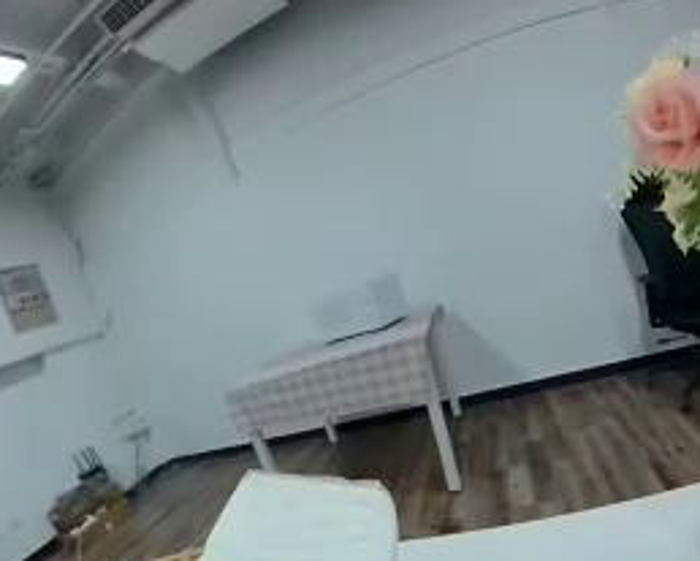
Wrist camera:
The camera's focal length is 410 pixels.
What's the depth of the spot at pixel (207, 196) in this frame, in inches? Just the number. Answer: 117.8
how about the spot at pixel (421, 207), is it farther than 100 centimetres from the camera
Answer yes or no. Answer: yes
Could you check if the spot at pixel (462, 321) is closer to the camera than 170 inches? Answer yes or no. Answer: yes
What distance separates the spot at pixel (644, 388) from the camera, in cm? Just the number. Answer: 204.3
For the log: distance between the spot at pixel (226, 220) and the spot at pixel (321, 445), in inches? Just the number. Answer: 69.5
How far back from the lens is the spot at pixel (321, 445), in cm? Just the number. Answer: 272.5
